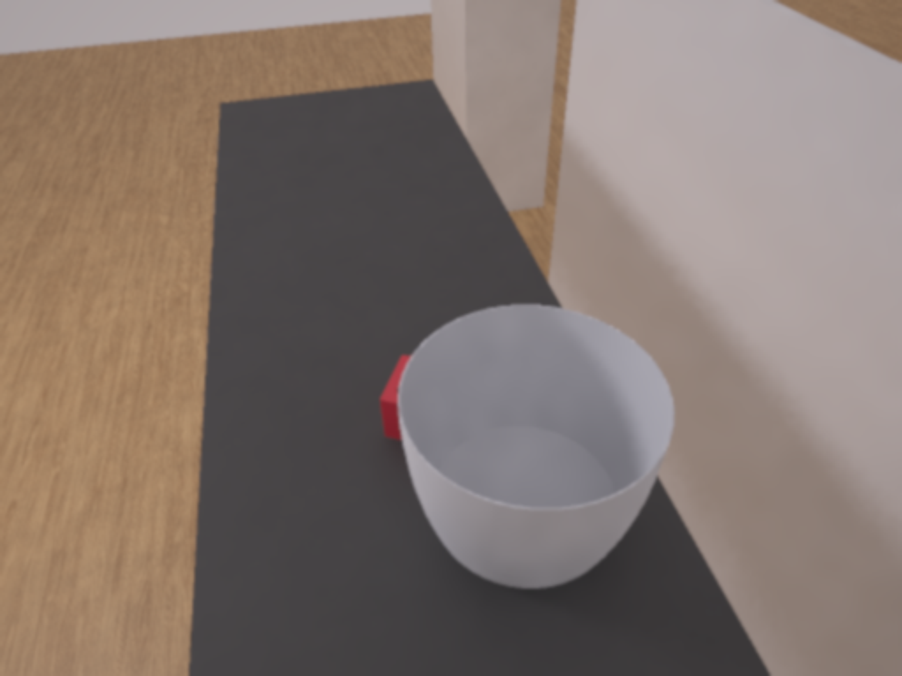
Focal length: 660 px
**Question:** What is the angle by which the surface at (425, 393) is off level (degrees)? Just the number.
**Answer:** 85

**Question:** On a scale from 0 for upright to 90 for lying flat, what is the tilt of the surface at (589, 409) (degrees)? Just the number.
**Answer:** 11

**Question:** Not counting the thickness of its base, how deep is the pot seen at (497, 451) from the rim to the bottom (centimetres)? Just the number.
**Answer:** 16.8

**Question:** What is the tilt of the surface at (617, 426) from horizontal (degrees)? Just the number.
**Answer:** 80

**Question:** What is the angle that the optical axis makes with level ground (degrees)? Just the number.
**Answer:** 43

